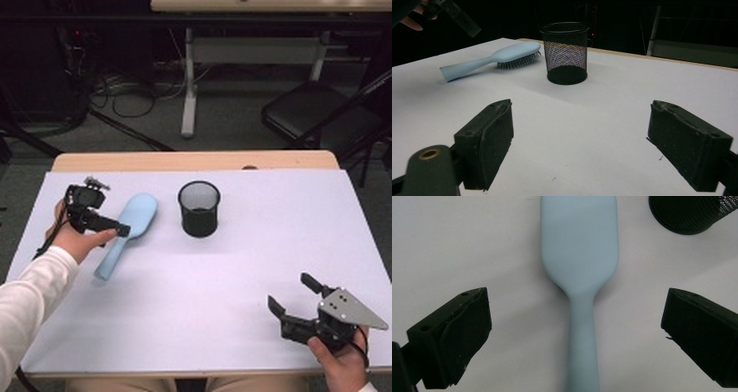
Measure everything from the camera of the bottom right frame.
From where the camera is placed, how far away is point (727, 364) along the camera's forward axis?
0.061 meters

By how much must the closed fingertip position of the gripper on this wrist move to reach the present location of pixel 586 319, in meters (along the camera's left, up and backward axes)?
(-0.009, -0.014, -0.041)

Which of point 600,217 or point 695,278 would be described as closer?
point 600,217

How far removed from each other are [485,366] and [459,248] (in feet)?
0.415

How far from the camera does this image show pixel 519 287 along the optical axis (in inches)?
7.27

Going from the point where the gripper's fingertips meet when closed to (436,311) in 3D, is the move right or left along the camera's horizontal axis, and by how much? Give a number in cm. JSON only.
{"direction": "left", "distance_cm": 5.9}

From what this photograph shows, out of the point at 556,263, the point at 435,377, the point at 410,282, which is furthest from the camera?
the point at 410,282

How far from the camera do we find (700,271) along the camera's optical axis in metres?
0.200

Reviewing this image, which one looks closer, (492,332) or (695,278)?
(492,332)

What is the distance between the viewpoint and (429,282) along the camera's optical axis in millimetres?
179

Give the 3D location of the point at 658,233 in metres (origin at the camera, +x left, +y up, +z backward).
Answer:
(-0.109, 0.070, -0.205)

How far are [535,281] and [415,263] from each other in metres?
0.125

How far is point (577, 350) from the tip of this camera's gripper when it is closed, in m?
0.055

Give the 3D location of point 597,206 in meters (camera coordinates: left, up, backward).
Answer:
(-0.030, 0.080, -0.161)

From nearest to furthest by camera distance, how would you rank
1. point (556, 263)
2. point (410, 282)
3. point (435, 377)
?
point (435, 377) → point (556, 263) → point (410, 282)

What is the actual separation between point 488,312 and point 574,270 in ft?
0.288

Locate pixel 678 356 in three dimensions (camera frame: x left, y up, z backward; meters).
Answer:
(-0.117, -0.064, -0.181)

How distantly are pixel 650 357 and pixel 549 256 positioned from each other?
0.142m

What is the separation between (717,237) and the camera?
0.685 ft

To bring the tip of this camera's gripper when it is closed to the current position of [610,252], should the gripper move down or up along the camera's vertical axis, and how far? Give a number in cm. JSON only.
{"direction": "up", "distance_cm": 4.5}

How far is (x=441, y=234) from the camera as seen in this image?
19.0 centimetres

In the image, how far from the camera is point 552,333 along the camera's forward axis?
0.178 m

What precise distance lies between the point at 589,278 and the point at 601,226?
0.049 m

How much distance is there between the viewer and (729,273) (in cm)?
20.1

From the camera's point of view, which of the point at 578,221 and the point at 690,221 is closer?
the point at 578,221

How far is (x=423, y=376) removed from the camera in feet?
0.197

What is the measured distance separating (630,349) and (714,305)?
4.76 inches
